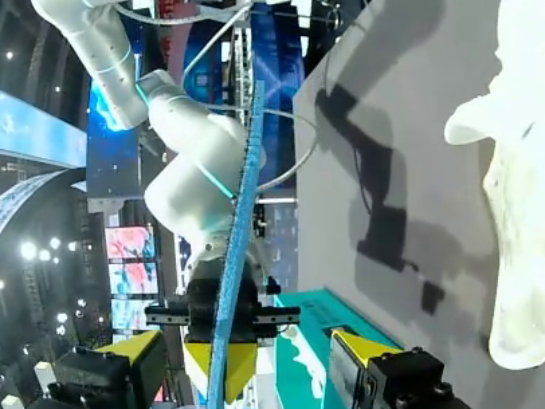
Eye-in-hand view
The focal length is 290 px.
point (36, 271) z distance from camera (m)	3.96
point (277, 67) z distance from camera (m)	2.37
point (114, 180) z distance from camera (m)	2.22
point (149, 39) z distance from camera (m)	2.36
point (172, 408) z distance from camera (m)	5.56
